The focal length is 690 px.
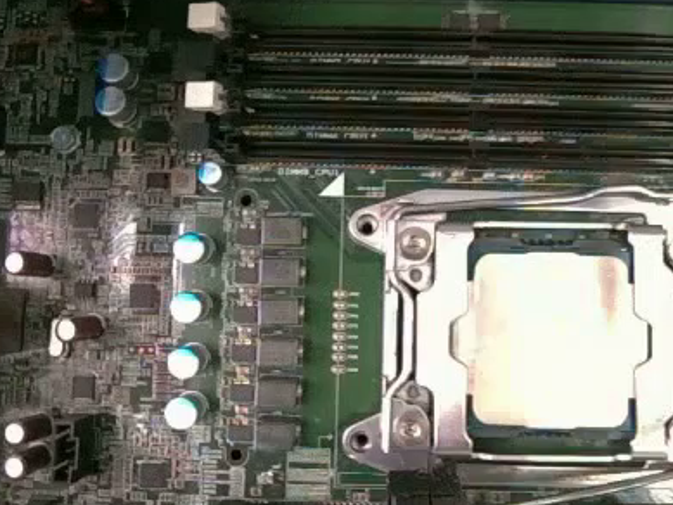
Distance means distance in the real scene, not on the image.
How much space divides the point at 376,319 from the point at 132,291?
0.067 metres

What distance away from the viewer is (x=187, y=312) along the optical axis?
7.28 inches

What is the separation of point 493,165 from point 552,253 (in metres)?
0.027

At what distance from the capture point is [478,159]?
0.580ft

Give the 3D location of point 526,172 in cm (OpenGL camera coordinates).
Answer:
(4.9, 2.1, -17.5)

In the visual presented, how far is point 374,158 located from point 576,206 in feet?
0.178

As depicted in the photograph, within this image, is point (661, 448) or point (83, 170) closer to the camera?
point (661, 448)

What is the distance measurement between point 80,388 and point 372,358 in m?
0.076

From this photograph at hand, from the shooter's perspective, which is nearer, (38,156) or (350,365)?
(350,365)

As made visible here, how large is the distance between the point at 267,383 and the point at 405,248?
5.0cm

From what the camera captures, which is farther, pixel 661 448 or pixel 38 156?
pixel 38 156

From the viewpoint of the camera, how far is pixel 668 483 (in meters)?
0.168

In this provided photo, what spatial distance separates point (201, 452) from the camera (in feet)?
0.591

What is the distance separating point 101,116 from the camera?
0.196 meters

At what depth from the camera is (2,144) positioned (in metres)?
0.192

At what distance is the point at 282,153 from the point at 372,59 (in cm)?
3.5

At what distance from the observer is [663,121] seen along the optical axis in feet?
0.566

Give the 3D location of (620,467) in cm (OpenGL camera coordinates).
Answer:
(7.1, -5.4, -16.8)

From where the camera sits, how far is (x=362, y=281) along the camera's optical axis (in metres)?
0.183

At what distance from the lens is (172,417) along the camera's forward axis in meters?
0.176

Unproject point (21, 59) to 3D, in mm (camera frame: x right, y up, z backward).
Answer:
(-90, 55, -200)
